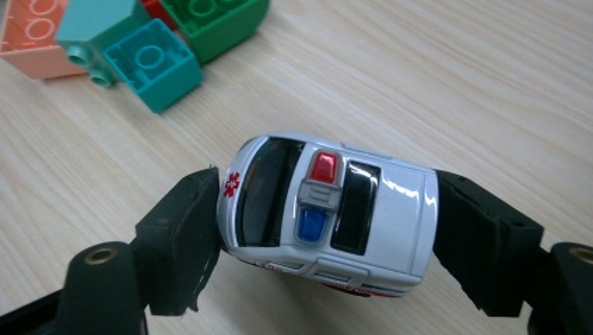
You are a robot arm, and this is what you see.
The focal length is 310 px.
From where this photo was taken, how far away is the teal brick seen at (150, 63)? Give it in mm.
Looks like 149 mm.

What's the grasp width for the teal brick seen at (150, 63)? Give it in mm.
32 mm or so.

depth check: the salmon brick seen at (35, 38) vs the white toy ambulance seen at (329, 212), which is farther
The more distant is the salmon brick.

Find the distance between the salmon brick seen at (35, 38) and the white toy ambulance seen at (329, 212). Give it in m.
They're about 0.174 m apart.

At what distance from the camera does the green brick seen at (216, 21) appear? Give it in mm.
The camera is 146 mm from the green brick seen at (216, 21).

